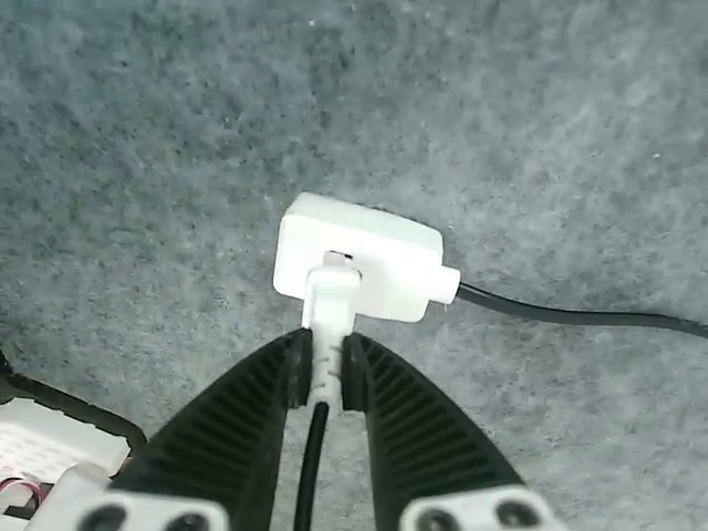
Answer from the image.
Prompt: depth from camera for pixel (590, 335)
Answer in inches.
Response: I'd estimate 7.0 inches.

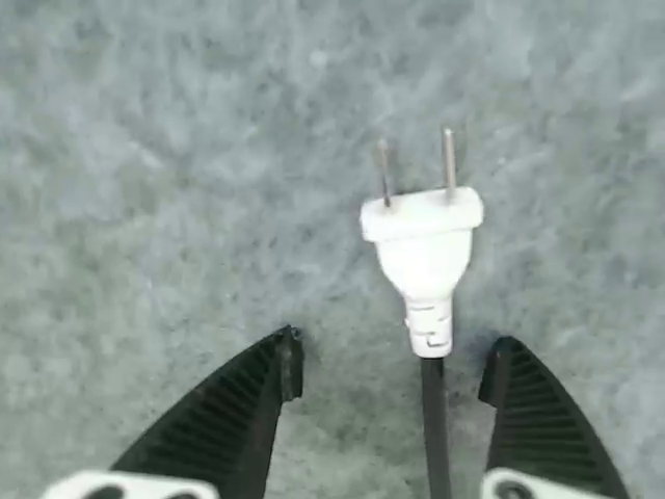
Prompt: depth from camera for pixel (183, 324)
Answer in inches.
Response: I'd estimate 5.0 inches.

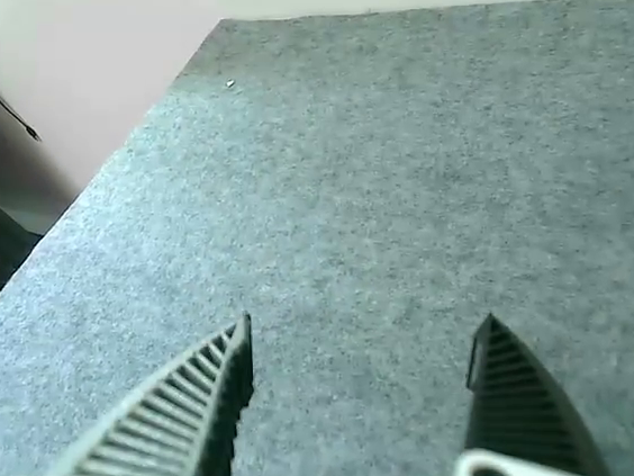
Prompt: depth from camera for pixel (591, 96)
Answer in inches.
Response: I'd estimate 13.2 inches.

